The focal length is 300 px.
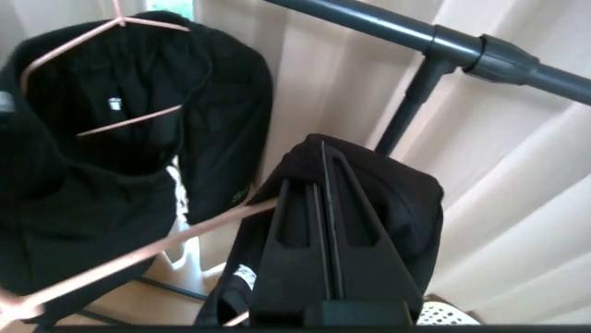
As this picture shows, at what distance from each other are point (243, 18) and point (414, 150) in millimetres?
461

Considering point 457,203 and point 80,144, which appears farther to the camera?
point 457,203

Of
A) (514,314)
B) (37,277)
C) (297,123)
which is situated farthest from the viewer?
(514,314)

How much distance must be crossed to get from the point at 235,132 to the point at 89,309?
101.3 centimetres

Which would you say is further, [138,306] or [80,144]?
[138,306]

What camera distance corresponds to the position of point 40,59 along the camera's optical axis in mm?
310

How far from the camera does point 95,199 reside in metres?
0.421

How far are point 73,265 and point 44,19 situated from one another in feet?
1.549

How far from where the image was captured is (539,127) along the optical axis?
50.9cm

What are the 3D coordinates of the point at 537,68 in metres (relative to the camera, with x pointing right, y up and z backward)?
(0.210, 0.087, -0.256)

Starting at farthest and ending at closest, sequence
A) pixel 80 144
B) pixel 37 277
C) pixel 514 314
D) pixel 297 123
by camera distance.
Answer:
1. pixel 514 314
2. pixel 297 123
3. pixel 37 277
4. pixel 80 144

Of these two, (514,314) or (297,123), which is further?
(514,314)

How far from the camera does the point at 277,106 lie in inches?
24.00

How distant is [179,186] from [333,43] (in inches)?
14.20

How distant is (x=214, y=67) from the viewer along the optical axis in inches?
16.63

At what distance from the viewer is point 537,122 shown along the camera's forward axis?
504 mm

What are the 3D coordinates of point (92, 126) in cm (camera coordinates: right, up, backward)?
(-27.6, 5.8, -40.2)

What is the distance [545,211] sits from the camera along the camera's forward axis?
0.635 m

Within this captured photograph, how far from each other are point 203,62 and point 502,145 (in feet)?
1.794

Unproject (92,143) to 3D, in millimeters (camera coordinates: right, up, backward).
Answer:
(-267, 33, -390)

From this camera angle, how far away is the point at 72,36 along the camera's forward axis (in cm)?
32.0

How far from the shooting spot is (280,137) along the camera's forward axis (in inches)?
26.66

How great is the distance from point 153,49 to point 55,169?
0.197m
